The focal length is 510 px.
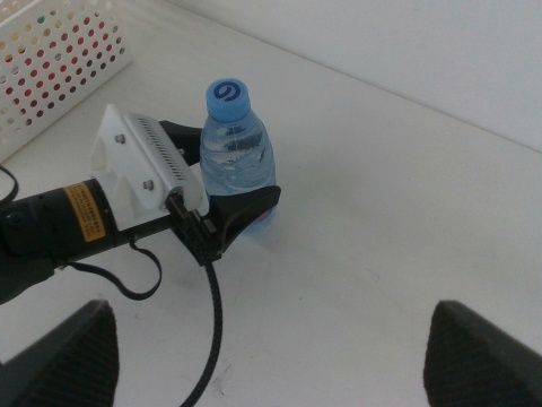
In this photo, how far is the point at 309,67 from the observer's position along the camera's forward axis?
61.9 cm

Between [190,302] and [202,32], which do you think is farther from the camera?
[202,32]

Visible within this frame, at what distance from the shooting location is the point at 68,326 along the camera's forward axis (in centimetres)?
9.9

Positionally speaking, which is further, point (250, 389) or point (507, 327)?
point (507, 327)

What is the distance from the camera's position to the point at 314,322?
1.442 feet

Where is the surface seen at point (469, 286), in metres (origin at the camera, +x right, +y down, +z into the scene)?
(0.173, 0.073, 0.461)

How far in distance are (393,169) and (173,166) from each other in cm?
28.1

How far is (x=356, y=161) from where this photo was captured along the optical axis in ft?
1.77

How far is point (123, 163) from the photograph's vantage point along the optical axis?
33.3 centimetres

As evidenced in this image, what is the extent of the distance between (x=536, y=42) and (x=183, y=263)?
0.37 metres

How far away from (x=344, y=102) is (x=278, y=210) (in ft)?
0.54

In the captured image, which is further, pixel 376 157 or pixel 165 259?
pixel 376 157

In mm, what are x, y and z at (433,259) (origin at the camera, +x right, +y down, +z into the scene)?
(146, 51, 475)

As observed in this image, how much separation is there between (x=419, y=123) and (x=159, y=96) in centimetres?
29.4

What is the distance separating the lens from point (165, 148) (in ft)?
1.09

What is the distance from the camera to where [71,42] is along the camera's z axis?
521 millimetres

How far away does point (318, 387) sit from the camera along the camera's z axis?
0.41m

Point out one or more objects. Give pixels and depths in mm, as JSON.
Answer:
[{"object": "bottle", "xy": [238, 153], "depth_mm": 397}]
